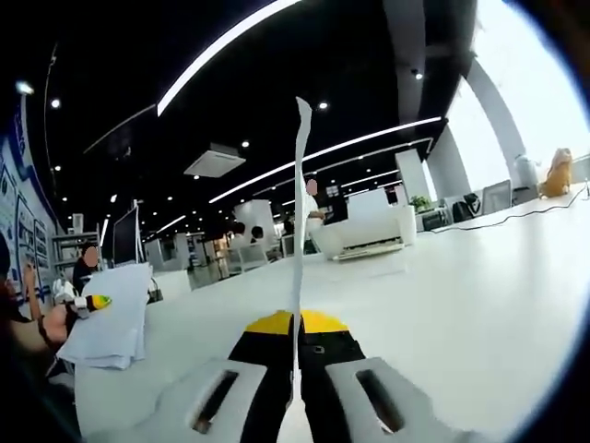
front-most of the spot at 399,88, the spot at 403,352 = spot at 403,352
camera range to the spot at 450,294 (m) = 0.2
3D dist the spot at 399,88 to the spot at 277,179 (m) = 3.9
